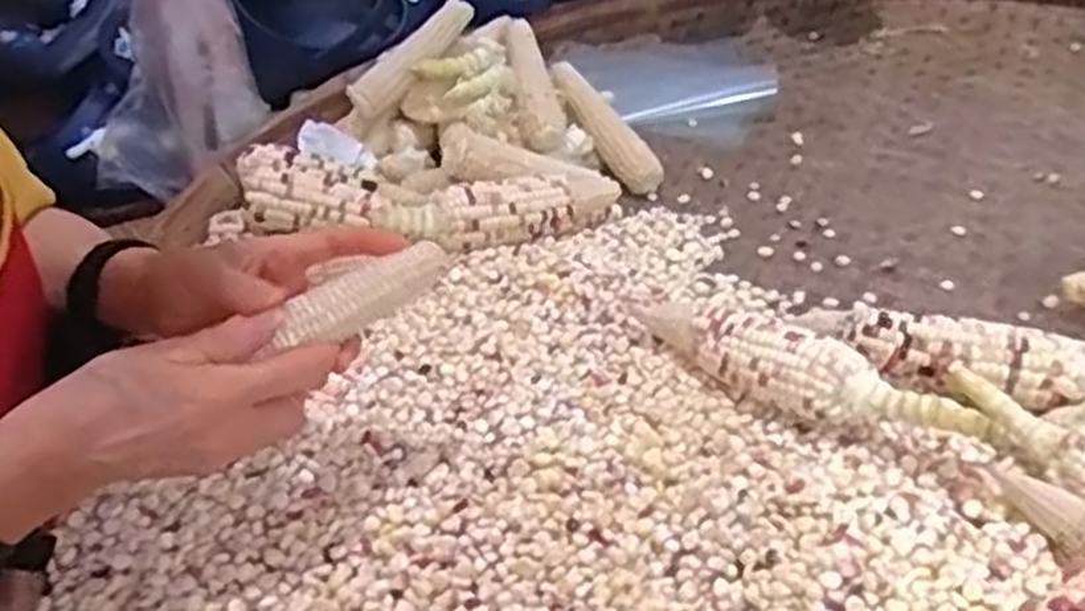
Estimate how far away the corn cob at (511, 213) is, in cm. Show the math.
Edges: (374, 223), (621, 192)
Real size ~ 20.5 cm
Size in pixels = sqrt((621 - 374)**2 + (223 - 192)**2) = 249 px
Focal length ~ 930 px
Distance = focal length * real size / size in pixels = 930 * 20.5 / 249 = 76.6 cm
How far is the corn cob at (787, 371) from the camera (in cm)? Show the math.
Edges: (630, 308), (984, 437)
Real size ~ 23.5 cm
Size in pixels = sqrt((984 - 630)**2 + (437 - 308)**2) = 377 px
Distance = focal length * real size / size in pixels = 930 * 23.5 / 377 = 58.0 cm
